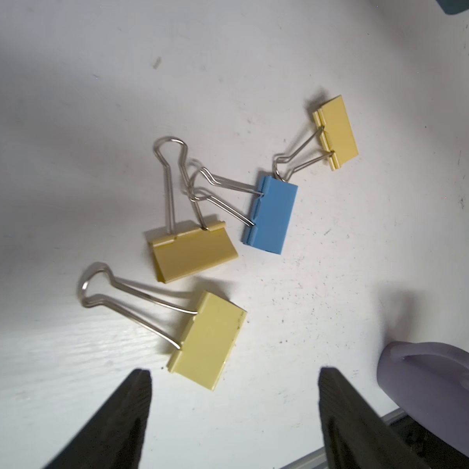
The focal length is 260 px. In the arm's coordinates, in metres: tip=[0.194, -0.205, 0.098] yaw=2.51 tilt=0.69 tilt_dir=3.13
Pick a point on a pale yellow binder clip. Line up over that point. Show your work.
Pale yellow binder clip: pixel (205, 344)
Going straight down, the gripper lands at: (163, 306)
Gap right in the picture ≈ 0.023 m
Gap up in the picture ≈ -0.024 m
Picture right, in the arm's axes = (cos(yaw), sin(yaw)) = (cos(2.51), sin(2.51)) = (-0.807, 0.590)
Picture up, in the arm's axes = (-sin(yaw), cos(yaw)) = (-0.590, -0.807)
Move = gap right × picture right + gap up × picture up = 0.023 × (-0.807, 0.590) + (-0.024) × (-0.590, -0.807) = (-0.004, 0.033) m
New position = tip + move = (0.194, -0.205) + (-0.004, 0.033) = (0.190, -0.172) m
Distance to move = √((-0.004)² + 0.033²) = 0.033 m
Lined up already (within 0.02 m)? 0.033 ≥ 0.02, so no
